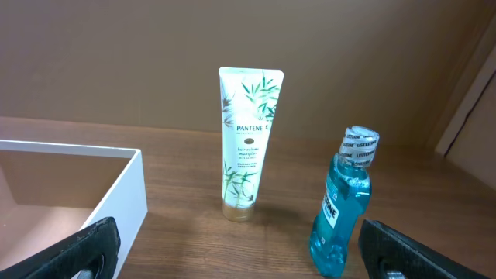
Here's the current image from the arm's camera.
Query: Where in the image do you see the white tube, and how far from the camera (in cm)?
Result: column 244, row 143, 31.0 cm
